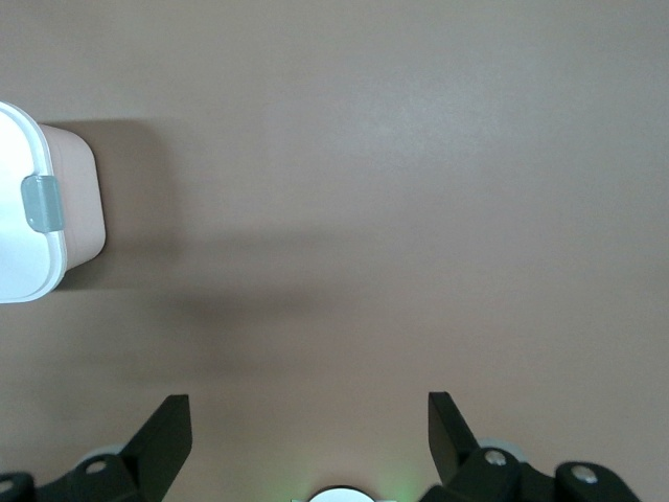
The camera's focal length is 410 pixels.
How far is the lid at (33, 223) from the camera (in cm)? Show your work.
Real size ≈ 21.7 cm
Opposite edges: (33, 120), (33, 299)
Size in the image = 299 − 120 = 179 px
Distance from the camera = focal length × real size / size in the image = 410 × 21.7 / 179 = 49.7 cm
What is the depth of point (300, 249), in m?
0.619
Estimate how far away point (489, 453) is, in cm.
10.3
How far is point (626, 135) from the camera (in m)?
0.567
